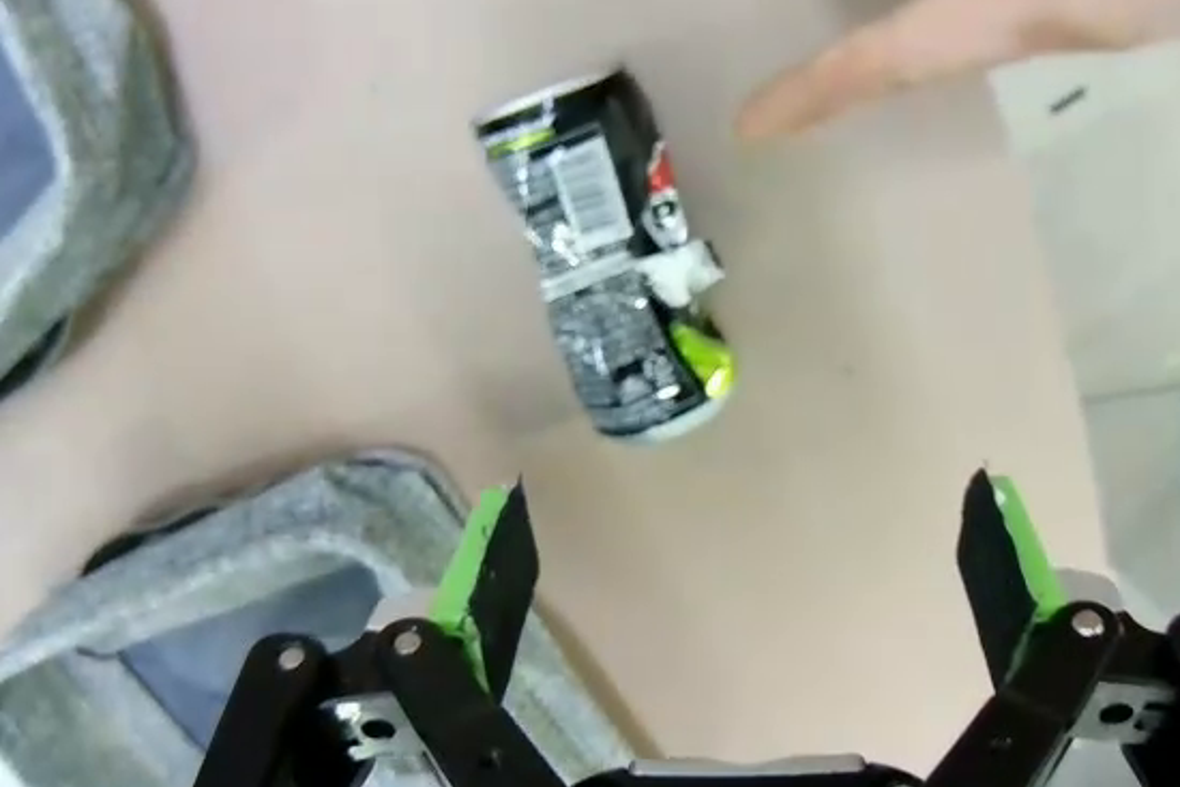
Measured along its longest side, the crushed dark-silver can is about 10.8cm.
